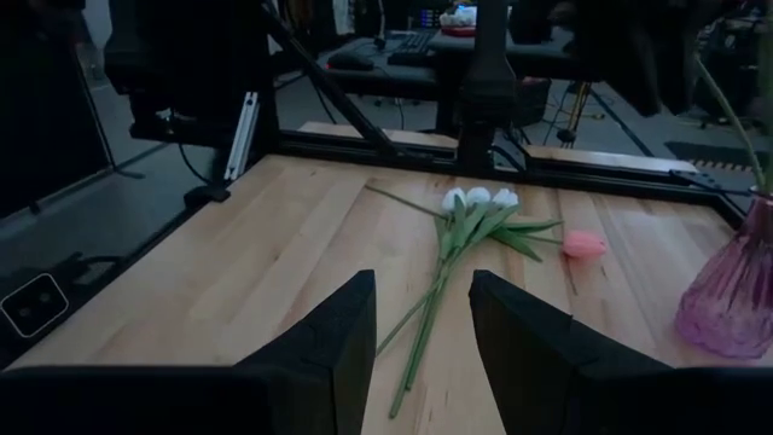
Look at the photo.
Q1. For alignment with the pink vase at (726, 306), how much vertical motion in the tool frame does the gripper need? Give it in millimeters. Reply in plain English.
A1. You need 128mm down.

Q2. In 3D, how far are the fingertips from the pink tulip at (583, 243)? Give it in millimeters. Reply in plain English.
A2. I'd put it at 404mm.

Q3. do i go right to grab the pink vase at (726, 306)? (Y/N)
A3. Y

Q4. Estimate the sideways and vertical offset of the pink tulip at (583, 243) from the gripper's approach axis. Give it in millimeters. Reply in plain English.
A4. Go 212mm right and 130mm down.

